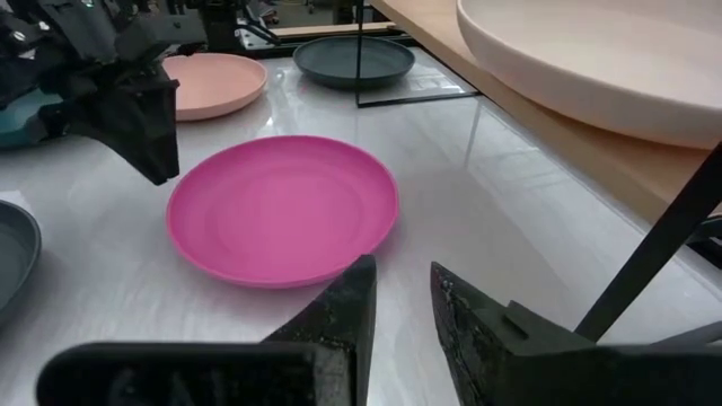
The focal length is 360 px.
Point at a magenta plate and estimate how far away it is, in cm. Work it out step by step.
Position in the image: (282, 209)
Endpoints: (166, 212), (398, 212)
Size in the image = 398 − 166 = 232 px
True size ≈ 19.7 cm
Depth = focal length × true size ÷ size in the image = 360 × 19.7 ÷ 232 = 30.6 cm
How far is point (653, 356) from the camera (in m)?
0.034
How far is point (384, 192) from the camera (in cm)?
34.3
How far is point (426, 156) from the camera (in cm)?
42.3
